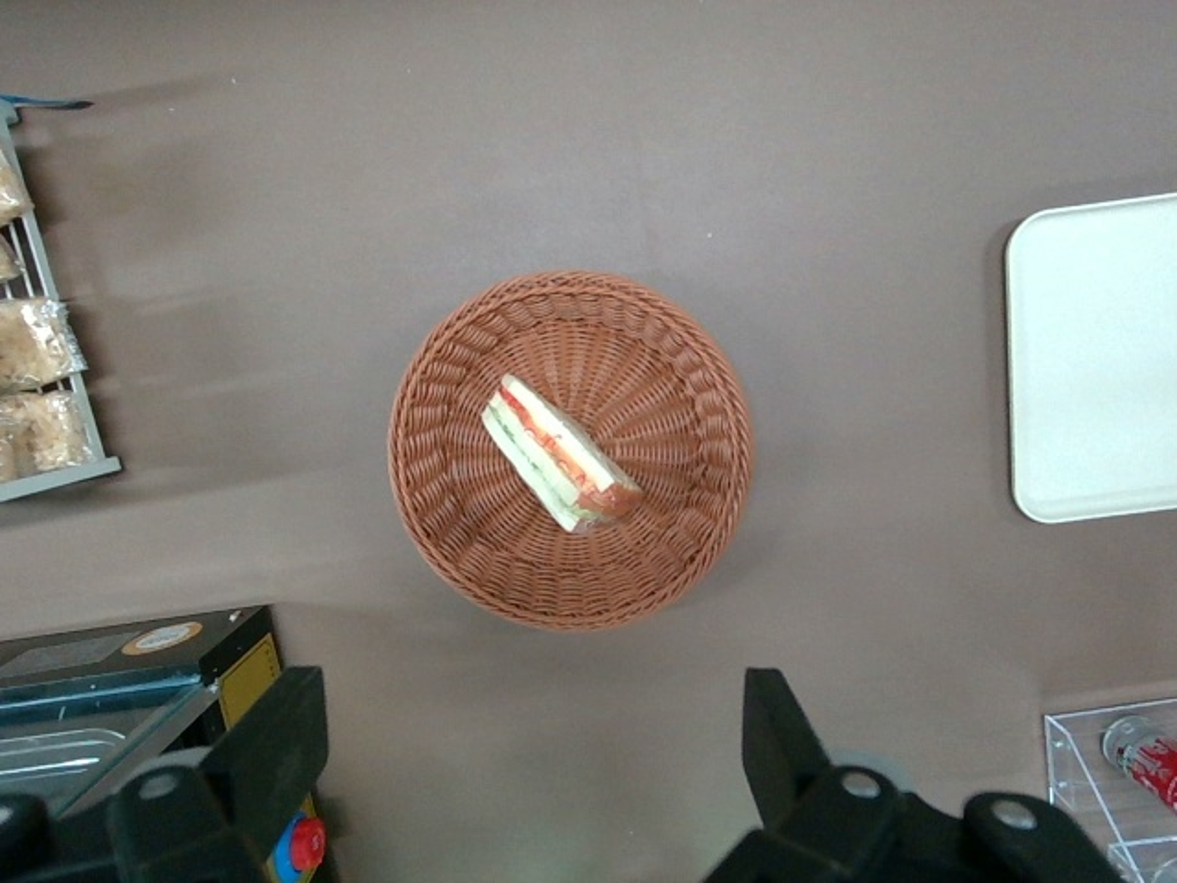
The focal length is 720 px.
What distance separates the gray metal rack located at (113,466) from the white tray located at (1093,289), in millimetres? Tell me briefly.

Close to 853 millimeters.

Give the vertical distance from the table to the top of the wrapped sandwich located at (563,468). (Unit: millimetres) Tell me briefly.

It reaches 131 millimeters.

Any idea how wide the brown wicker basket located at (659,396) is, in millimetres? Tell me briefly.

About 289 millimeters, judging by the image.

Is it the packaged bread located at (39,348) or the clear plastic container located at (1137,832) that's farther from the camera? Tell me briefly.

The clear plastic container is further.

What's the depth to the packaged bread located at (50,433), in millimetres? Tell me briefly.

Around 598 millimeters.

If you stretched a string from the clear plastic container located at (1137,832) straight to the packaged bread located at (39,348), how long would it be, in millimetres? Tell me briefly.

Close to 1073 millimeters.

